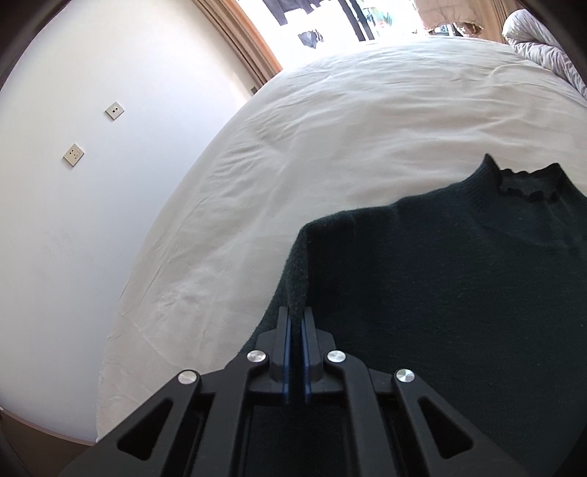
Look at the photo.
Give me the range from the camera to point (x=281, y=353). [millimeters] 78
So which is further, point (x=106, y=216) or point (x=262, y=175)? point (x=106, y=216)
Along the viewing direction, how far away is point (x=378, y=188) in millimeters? 203
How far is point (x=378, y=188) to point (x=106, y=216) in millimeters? 1130
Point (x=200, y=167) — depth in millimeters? 408
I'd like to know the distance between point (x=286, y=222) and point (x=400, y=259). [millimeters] 126
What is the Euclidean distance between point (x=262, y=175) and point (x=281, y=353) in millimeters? 274
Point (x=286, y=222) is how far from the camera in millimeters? 236
